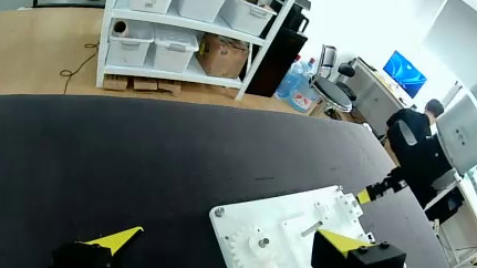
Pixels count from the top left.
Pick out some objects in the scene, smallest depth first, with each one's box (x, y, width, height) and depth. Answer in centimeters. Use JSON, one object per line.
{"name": "clear plastic storage bin", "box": [107, 21, 47, 45], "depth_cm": 123.8}
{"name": "clear plastic storage bin", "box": [154, 27, 45, 45], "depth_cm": 132.3}
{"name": "cardboard box", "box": [103, 74, 25, 17], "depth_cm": 132.8}
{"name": "black office chair", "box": [310, 45, 44, 71], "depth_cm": 139.4}
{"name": "cardboard box", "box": [133, 76, 25, 15], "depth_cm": 144.8}
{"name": "cardboard box", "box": [197, 33, 53, 46], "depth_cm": 152.9}
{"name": "white storage shelf", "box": [105, 51, 137, 38], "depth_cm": 157.6}
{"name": "large water bottle", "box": [289, 58, 29, 54], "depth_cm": 187.1}
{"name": "large water bottle", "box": [274, 55, 30, 45], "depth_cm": 189.5}
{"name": "blue computer monitor", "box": [384, 51, 43, 46], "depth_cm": 241.0}

